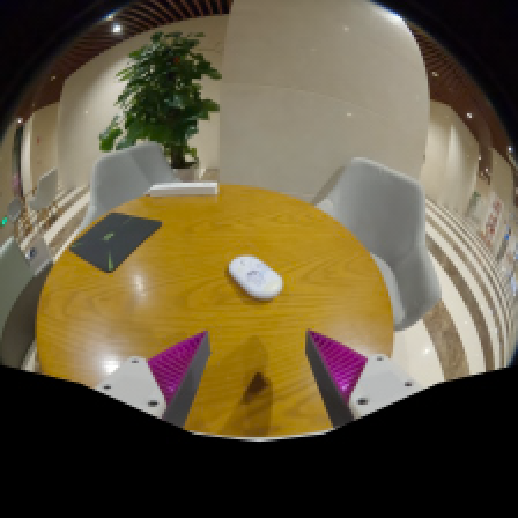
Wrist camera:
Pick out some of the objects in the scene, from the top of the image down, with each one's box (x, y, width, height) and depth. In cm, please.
gray chair: [79, 141, 99, 90], 92.3 cm
gray chair: [317, 157, 125, 174], 90.0 cm
white rectangular box: [148, 183, 69, 14], 58.4 cm
black mouse pad: [69, 213, 93, 60], 41.3 cm
white computer mouse: [229, 257, 53, 44], 31.3 cm

